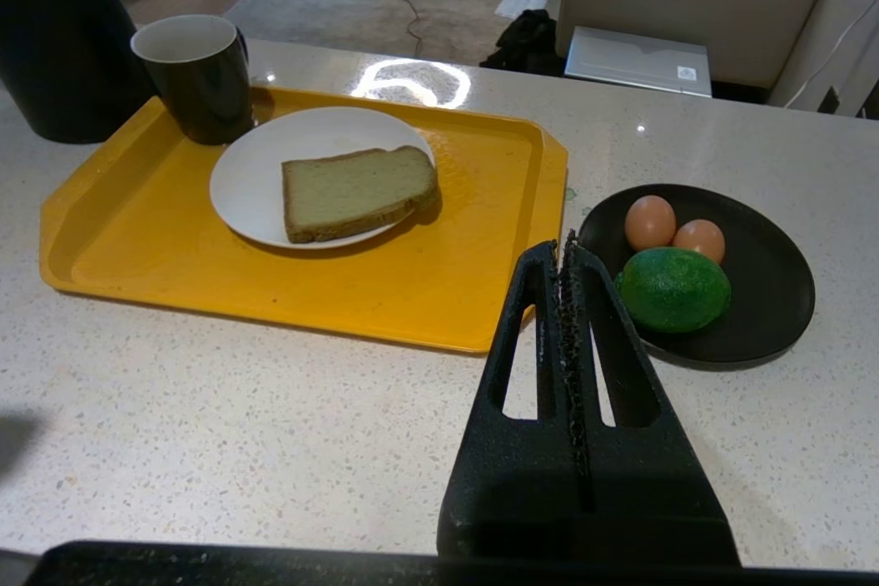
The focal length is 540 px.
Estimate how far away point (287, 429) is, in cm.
37.0
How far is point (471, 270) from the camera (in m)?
0.464
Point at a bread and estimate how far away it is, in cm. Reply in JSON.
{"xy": [350, 193], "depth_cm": 47.7}
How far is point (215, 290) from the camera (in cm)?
43.4
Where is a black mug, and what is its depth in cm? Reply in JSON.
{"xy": [191, 47], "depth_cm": 51.4}
